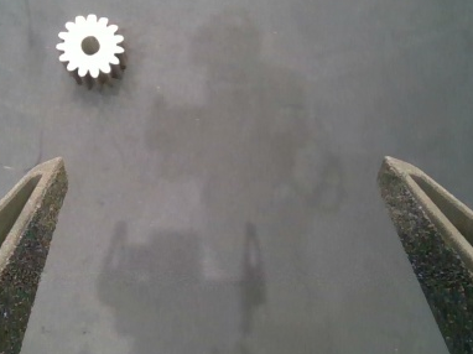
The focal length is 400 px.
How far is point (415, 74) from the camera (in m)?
0.350
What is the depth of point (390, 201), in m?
0.119
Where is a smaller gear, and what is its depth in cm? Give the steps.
Position in the image: (93, 50)
Endpoints: (80, 16), (103, 83)
Size in pixels = sqrt((103 - 80)^2 + (83 - 16)^2) = 71 px
Physical size ≈ 5.2 cm
Distance from the camera = focal length * physical size / size in pixels = 400 * 5.2 / 71 = 29.3 cm
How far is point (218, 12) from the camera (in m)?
0.343
